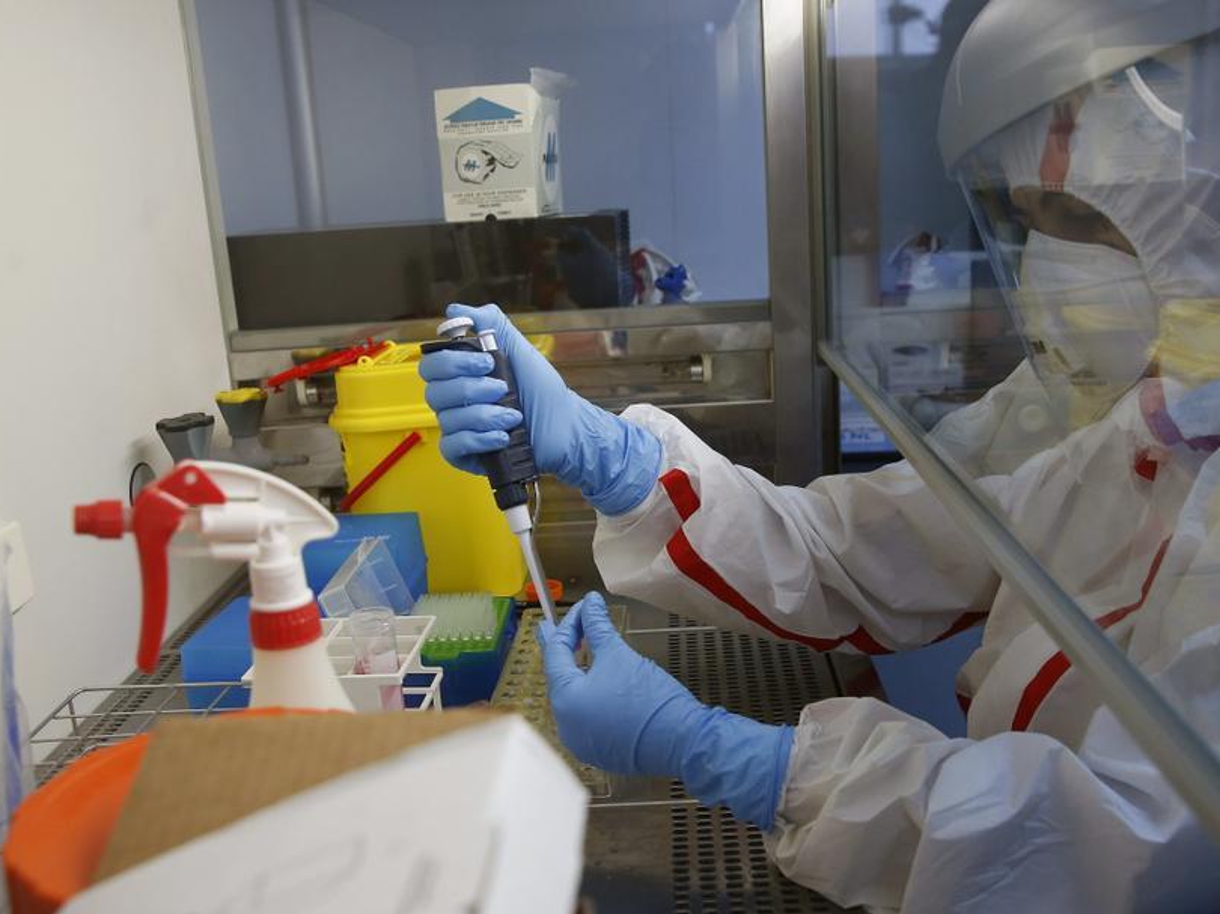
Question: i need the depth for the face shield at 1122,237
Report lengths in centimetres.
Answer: 92.3 cm.

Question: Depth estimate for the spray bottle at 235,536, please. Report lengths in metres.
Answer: 0.633 m.

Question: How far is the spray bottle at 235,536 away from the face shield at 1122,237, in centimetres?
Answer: 64.6 cm.

